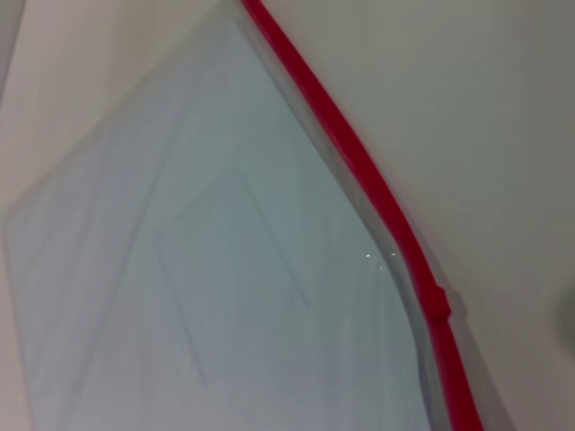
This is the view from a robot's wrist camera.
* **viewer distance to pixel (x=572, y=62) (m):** 0.209
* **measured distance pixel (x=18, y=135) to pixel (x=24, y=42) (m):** 0.103
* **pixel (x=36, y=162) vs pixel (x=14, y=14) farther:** pixel (x=14, y=14)
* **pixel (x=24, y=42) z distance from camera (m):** 0.500
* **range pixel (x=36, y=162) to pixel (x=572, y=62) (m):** 0.367
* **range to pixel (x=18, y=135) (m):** 0.454
